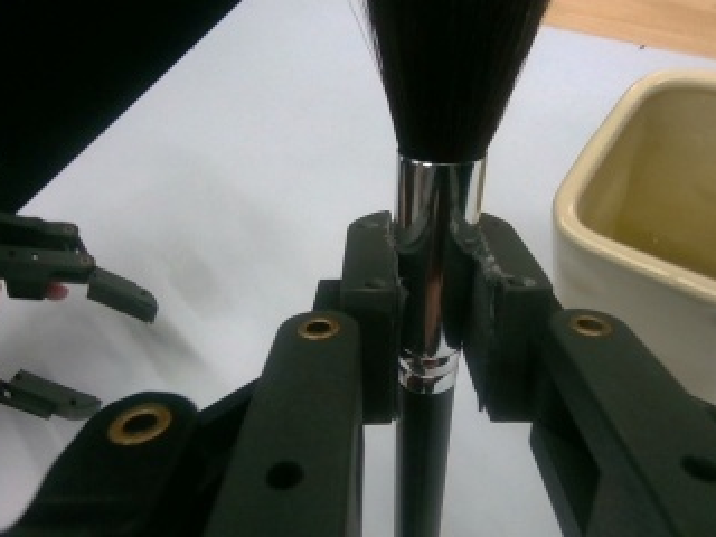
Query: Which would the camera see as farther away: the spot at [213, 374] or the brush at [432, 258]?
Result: The spot at [213, 374].
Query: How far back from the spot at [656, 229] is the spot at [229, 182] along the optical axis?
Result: Roughly 16.5 centimeters.
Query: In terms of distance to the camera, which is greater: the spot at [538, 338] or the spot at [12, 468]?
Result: The spot at [12, 468].
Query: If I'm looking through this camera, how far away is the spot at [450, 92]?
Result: Roughly 7.5 centimeters.
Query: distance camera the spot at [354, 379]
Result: Roughly 6.5 centimeters.
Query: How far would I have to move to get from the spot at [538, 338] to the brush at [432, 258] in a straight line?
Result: Roughly 2.4 centimeters.
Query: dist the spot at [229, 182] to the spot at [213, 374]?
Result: Roughly 16.0 centimeters.
